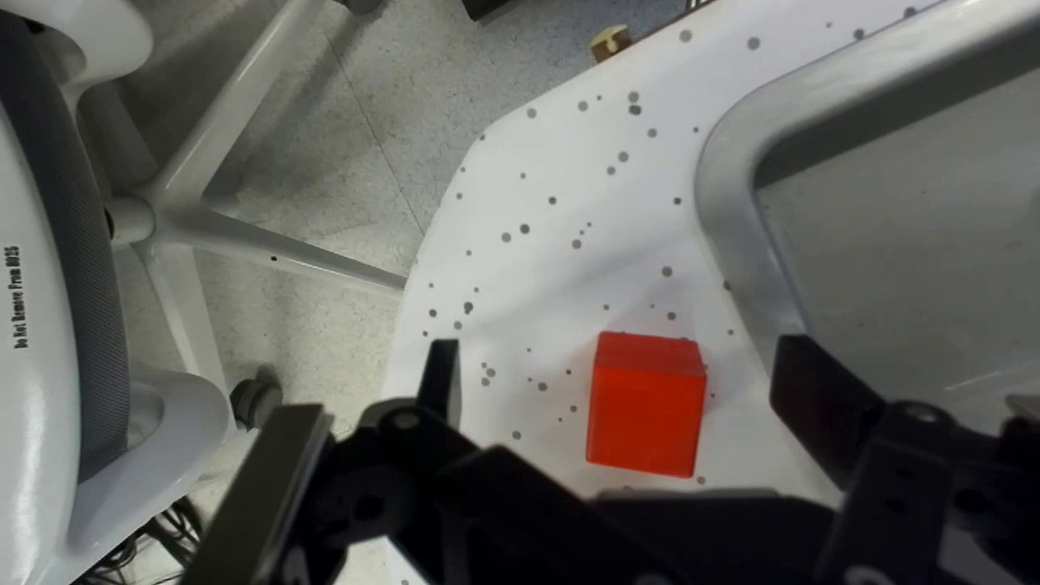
- Find the distance between the unmoved red toy seen at [645, 418] and the camera. Measure in meters. Answer in JSON.
- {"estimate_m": 0.151}
- What gripper opening do I need for the unmoved red toy seen at [645, 418], in meters? Answer in JSON.
- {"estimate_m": 0.028}
